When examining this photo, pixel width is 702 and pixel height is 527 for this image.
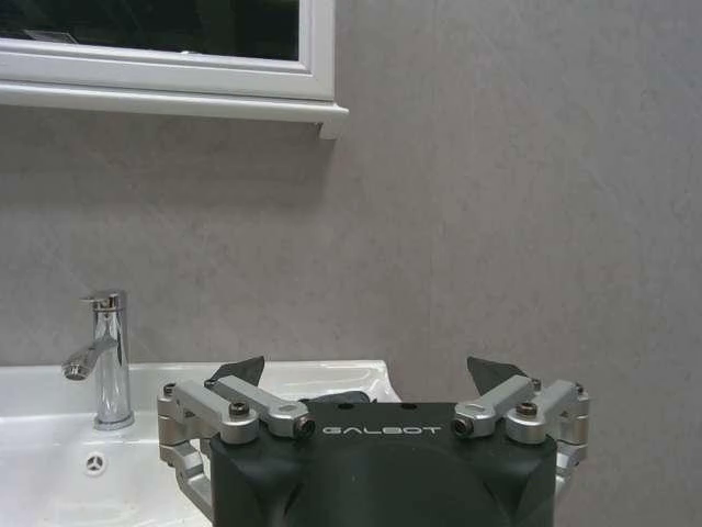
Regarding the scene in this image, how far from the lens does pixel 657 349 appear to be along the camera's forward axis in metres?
0.72

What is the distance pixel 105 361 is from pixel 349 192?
438 millimetres

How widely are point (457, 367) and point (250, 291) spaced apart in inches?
15.13

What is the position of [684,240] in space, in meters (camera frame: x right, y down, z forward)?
(0.654, -0.042, 0.719)

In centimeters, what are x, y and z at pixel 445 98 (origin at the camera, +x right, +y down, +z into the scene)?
(17.1, -28.6, 65.0)

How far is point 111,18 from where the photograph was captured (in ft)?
1.70

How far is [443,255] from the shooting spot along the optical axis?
2.162ft

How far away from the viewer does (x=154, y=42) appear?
20.92 inches

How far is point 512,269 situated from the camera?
2.222ft

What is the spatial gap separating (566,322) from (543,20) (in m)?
0.55

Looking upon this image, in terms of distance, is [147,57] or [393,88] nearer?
[147,57]

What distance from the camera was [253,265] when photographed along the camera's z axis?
0.61 meters

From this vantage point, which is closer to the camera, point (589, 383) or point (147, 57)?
point (147, 57)

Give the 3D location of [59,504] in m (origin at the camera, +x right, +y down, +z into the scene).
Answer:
(-0.362, 0.304, 0.469)

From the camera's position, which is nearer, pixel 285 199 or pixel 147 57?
pixel 147 57

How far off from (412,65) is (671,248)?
1.990ft

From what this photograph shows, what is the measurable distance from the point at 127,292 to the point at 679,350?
3.299 feet

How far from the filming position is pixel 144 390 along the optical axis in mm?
560

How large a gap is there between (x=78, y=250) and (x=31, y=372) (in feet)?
0.63

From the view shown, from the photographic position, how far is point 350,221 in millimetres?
635

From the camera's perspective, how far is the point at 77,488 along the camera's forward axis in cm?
47.2
